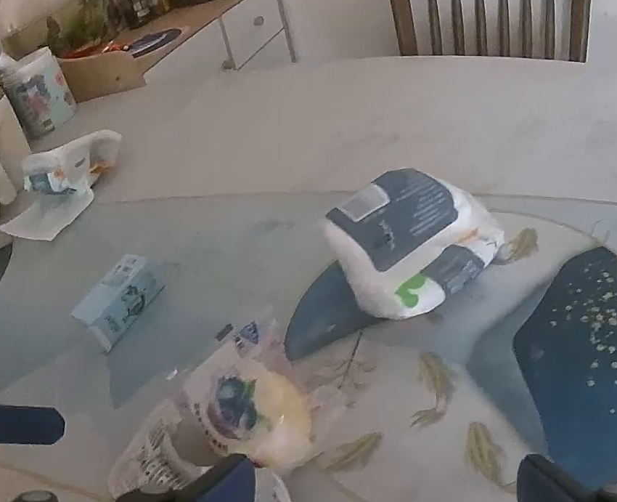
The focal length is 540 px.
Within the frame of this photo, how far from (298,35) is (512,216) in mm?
1122

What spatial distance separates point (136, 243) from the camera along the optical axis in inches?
18.84

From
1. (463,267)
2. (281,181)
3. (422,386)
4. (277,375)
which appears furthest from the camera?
(281,181)

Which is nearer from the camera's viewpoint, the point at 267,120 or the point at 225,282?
the point at 225,282

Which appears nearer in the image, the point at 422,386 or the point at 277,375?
the point at 277,375

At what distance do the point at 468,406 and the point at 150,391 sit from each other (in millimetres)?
204

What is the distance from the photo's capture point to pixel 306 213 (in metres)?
0.44

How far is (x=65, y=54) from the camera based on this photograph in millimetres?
947

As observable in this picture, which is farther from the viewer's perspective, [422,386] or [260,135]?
[260,135]

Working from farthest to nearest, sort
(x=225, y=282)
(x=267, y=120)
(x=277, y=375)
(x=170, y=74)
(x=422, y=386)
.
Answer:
1. (x=170, y=74)
2. (x=267, y=120)
3. (x=225, y=282)
4. (x=422, y=386)
5. (x=277, y=375)

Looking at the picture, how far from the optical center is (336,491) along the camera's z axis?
0.841 ft

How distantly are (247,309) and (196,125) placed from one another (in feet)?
1.13

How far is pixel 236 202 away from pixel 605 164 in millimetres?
326

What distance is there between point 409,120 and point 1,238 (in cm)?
48.3

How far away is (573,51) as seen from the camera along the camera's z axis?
105.8 centimetres

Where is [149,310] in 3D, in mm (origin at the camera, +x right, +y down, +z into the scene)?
(-123, 42, 403)

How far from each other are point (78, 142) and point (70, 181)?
4.3 centimetres

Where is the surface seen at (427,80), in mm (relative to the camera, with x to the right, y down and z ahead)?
(131, -200, 594)

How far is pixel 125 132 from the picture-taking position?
0.69m

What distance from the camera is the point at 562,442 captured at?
9.57 inches

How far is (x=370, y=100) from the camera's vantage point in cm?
58.1

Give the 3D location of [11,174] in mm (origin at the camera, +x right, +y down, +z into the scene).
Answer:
(-384, -111, 622)

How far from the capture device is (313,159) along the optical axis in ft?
1.67
